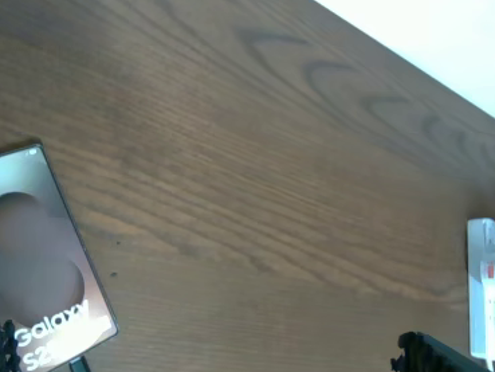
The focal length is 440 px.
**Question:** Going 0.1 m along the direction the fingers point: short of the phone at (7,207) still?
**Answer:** Yes.

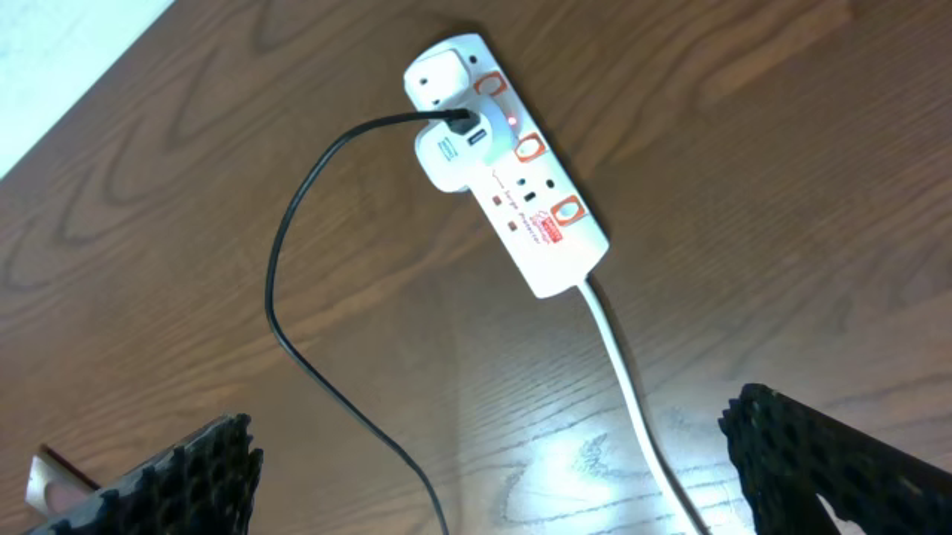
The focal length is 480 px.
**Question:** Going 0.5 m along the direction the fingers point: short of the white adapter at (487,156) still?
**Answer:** No.

